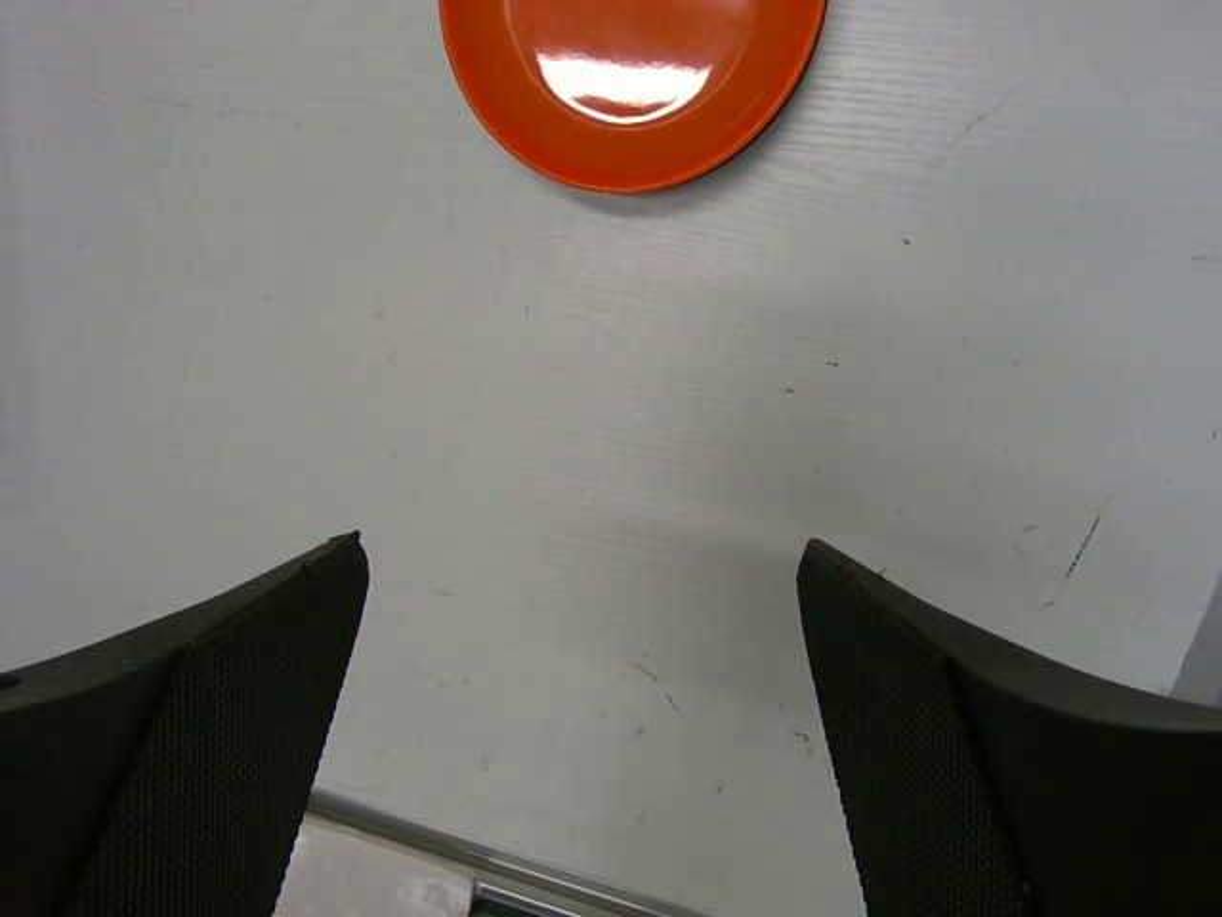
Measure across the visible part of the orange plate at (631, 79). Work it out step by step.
Real size ≈ 13.0 cm
Edge pixels: (466, 96), (787, 96)
Size in the image = 787 − 466 = 321 px
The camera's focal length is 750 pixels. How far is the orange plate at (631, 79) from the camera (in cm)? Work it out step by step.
Distance from the camera = focal length × real size / size in the image = 750 × 13.0 / 321 = 30.4 cm
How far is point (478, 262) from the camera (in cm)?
35.4
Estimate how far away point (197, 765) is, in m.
0.089
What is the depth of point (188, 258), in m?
0.391
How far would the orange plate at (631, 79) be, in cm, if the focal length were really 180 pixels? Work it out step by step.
Distance from the camera = focal length × real size / size in the image = 180 × 13.0 / 321 = 7.3 cm
